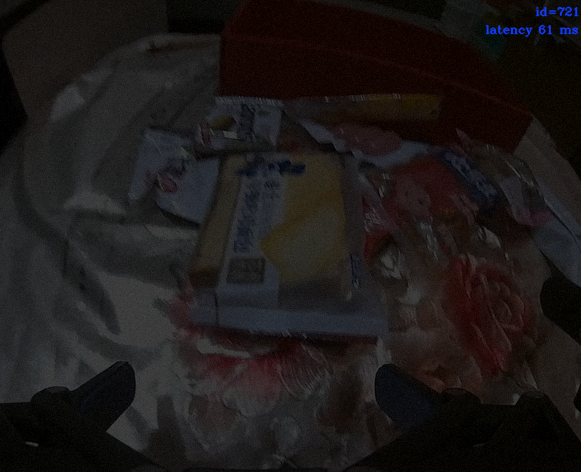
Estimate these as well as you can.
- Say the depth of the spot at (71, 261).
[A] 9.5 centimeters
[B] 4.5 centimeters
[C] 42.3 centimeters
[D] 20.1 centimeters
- D
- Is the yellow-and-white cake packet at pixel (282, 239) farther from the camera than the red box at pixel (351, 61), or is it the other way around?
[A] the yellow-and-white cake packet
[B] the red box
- B
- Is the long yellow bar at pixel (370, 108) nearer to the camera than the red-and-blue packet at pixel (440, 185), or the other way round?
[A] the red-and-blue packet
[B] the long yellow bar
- A
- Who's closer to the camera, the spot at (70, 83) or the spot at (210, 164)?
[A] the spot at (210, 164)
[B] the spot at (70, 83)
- A
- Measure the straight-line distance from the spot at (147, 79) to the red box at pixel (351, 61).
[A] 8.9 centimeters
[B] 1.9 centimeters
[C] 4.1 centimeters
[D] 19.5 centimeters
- D
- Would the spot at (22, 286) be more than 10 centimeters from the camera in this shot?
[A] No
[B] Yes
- B
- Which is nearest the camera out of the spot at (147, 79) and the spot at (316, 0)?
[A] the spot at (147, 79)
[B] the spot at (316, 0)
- A
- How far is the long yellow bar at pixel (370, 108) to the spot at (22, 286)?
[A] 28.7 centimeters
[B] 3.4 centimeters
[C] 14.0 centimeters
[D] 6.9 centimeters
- A
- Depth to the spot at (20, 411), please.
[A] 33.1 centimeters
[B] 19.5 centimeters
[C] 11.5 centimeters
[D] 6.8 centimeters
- D
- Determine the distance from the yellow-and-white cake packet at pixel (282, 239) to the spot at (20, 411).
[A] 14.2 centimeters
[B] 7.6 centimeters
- A
